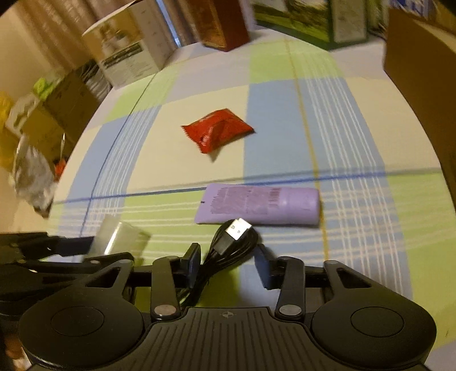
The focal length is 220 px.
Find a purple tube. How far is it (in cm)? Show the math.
Location: (262, 205)
Edge pixels: (257, 225), (258, 185)
Size in the image = √((258 − 257)² + (225 − 185)²) = 40 px
True size ≈ 3.2 cm
Depth = focal length × true size / size in the image = 220 × 3.2 / 40 = 17.6 cm
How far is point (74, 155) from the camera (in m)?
0.335
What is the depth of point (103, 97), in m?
1.081
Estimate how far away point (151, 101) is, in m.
0.333
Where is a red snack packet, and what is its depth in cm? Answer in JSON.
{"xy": [218, 133], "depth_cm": 21.7}
